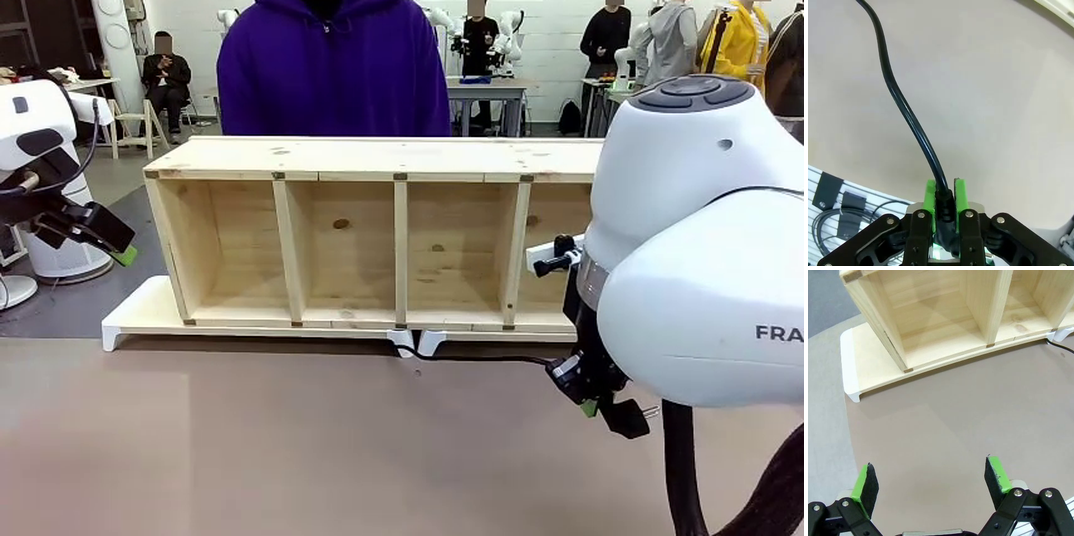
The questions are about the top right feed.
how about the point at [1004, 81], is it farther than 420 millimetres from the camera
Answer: no
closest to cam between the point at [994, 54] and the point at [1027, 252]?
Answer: the point at [1027, 252]
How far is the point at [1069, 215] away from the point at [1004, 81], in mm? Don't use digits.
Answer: three hundred fifty-nine millimetres
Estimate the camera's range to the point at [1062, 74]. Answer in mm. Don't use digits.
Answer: three hundred thirty-six millimetres
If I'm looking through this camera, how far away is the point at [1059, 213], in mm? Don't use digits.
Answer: three hundred eighty-one millimetres
